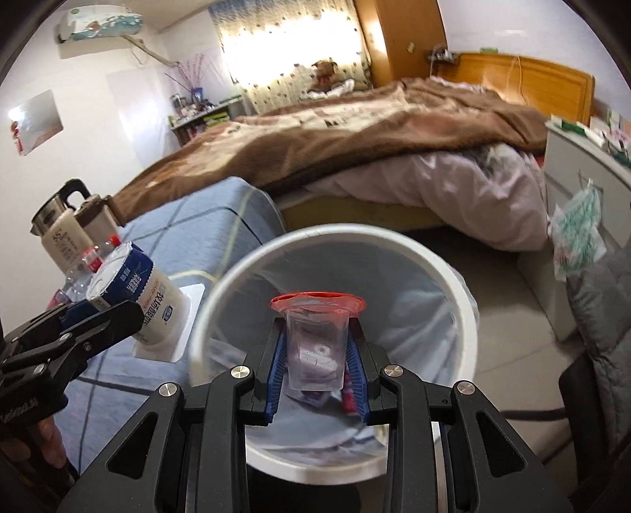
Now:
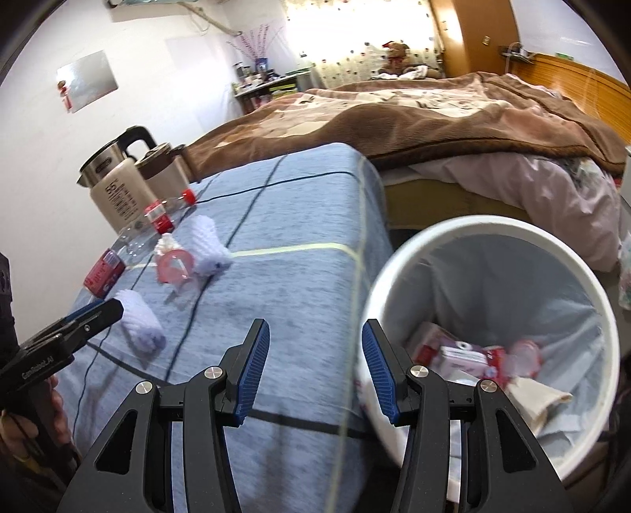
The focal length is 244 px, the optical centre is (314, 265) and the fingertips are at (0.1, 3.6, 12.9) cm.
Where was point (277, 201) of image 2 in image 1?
[172, 240]
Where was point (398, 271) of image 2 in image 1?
[223, 288]
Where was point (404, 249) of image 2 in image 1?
[235, 268]
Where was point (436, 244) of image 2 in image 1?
[267, 260]
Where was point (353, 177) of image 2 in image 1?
[231, 211]
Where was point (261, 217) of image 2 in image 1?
[159, 254]
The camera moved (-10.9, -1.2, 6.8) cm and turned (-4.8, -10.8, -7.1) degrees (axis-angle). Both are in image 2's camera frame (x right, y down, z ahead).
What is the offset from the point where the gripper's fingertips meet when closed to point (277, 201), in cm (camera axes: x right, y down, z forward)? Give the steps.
Same point in image 1: (172, 240)
Lens distortion: too large to triangulate
Estimated depth ~ 31.7 cm
Right of the camera ~ -4.9 cm
Down from the camera ~ -8.7 cm
Offset = (right, down, depth) - fingertips = (-4.9, -8.7, 31.7) - (0.1, 3.6, 12.9) = (-5.0, -12.3, 18.8) cm
If I closed now, would that point be between the fingertips? no
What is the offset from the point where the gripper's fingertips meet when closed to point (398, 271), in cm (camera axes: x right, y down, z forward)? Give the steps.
Same point in image 1: (223, 288)
Lens distortion: too large to triangulate
Estimated depth ~ 18.1 cm
Right of the camera ~ 6.5 cm
Down from the camera ~ 0.5 cm
Offset = (right, down, depth) - fingertips = (6.5, 0.5, 18.1) - (0.1, 3.6, 12.9) = (6.4, -3.1, 5.2) cm
If I closed now, would that point be between the fingertips? no
